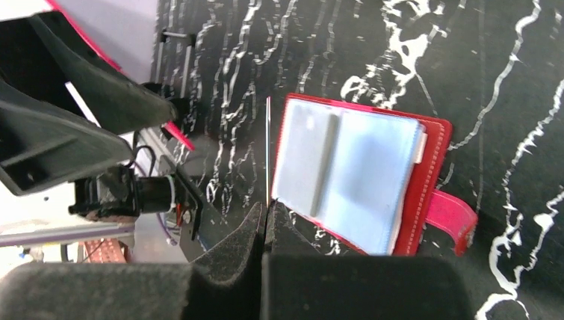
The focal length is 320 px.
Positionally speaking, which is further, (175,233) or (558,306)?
(175,233)

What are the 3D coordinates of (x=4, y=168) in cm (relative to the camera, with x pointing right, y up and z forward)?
(-16.6, -0.5, 19.3)

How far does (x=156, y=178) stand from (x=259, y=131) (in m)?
0.27

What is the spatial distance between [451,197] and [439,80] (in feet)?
0.23

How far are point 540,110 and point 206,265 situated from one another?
17.1 cm

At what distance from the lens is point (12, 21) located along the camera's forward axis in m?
0.22

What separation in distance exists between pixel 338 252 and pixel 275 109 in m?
0.15

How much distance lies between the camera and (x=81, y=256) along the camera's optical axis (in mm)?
862

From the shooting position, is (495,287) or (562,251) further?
(495,287)

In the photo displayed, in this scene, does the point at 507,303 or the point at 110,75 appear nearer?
the point at 507,303

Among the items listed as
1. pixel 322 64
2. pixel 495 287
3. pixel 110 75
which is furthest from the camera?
pixel 322 64

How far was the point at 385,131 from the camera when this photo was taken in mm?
215

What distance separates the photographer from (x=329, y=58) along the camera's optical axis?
269 mm

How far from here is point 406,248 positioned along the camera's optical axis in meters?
0.20

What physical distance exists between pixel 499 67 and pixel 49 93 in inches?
11.09

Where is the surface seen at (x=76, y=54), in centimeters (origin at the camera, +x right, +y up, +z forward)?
(-14.9, 7.6, 23.6)

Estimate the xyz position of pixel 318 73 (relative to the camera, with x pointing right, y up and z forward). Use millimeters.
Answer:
(31, 74, 280)

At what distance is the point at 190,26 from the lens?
0.52 meters

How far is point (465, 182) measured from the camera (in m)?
0.18

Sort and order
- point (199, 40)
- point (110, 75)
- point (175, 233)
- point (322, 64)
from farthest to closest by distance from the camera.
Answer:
point (175, 233)
point (199, 40)
point (322, 64)
point (110, 75)

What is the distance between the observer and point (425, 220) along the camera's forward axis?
197 mm

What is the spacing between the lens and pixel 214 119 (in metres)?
0.45

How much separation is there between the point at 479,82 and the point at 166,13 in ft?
1.94
